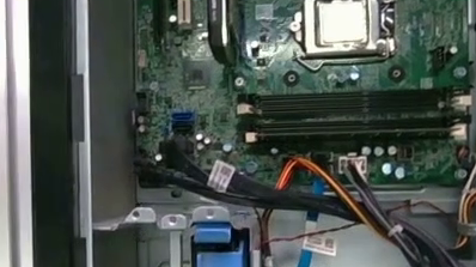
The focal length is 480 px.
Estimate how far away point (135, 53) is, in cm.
37.8
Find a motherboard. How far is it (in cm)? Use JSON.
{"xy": [301, 30], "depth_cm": 35.1}
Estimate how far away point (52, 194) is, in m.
0.22
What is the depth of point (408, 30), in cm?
34.1
